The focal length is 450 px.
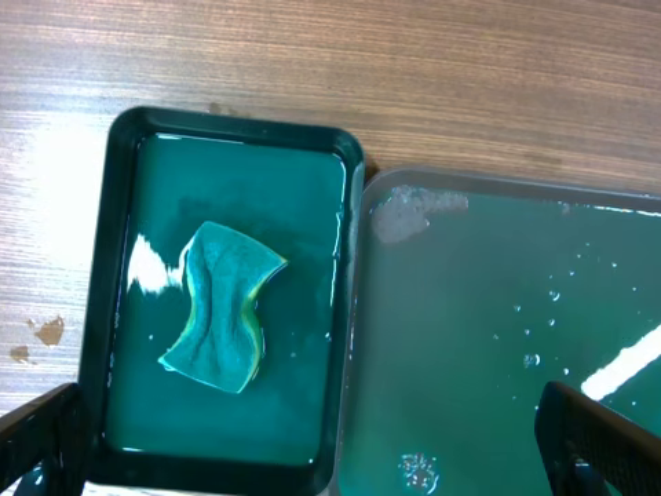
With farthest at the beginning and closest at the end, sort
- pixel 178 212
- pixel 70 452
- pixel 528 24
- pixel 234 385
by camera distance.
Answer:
pixel 528 24
pixel 178 212
pixel 234 385
pixel 70 452

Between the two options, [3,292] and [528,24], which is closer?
[3,292]

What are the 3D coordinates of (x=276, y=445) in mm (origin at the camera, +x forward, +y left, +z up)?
(349, 43, -155)

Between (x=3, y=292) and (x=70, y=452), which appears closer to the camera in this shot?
(x=70, y=452)

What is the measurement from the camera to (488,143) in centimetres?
37.9

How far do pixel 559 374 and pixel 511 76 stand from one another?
0.25 m

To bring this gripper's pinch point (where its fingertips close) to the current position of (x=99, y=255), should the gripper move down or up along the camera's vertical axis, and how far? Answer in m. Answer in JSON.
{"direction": "up", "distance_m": 0.028}

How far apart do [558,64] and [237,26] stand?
0.901 feet

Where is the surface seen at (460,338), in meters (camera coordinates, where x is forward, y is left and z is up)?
(0.367, -0.105, -0.073)

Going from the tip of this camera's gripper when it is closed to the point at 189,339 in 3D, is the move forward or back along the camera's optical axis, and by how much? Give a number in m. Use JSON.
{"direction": "forward", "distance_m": 0.225}

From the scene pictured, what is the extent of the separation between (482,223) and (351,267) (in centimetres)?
12.0

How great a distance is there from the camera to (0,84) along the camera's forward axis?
34.6 cm

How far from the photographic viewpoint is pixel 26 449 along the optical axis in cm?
7.4

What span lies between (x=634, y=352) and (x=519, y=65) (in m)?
0.26

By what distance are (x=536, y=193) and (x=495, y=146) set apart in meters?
0.05

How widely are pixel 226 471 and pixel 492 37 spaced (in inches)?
16.35

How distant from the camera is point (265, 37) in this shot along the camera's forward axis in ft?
1.20

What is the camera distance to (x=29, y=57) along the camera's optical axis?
13.75 inches

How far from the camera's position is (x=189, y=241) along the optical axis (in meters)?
0.35

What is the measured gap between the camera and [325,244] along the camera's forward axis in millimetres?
360

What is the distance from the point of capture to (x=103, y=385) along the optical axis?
336mm

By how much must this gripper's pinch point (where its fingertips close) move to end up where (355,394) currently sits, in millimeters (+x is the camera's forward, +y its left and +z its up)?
(262, -24, -83)

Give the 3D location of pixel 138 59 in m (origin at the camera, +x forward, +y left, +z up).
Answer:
(0.357, 0.157, 0.153)

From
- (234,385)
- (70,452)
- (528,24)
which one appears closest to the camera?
(70,452)

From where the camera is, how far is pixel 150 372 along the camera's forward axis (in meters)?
0.34

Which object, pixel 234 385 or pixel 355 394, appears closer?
pixel 234 385

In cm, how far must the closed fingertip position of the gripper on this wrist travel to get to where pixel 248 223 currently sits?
27.2
